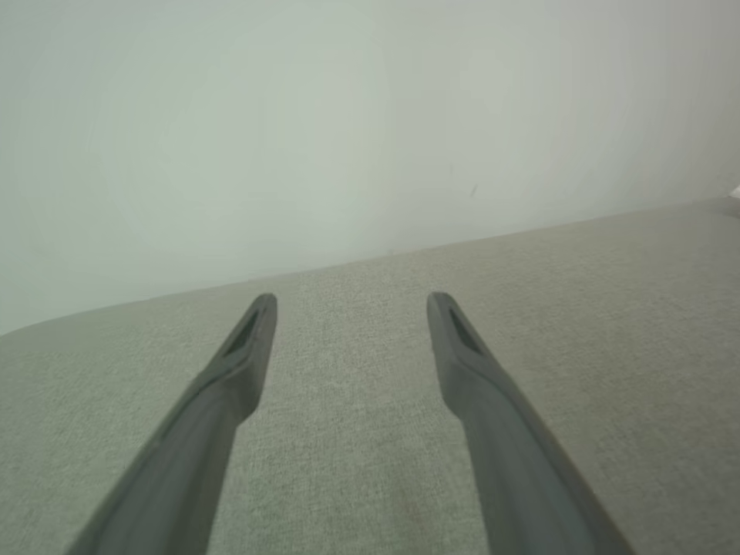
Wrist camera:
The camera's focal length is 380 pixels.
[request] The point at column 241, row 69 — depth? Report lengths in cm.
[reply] approx. 42.3 cm
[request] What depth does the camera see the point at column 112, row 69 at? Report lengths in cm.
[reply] approx. 39.6 cm
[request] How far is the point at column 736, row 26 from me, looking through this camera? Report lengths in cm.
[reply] approx. 52.1 cm
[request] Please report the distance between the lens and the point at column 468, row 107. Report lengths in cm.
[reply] approx. 49.4 cm
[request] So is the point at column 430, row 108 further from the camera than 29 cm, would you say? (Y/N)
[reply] Y
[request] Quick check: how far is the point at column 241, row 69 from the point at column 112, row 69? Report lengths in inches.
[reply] approx. 5.6 in
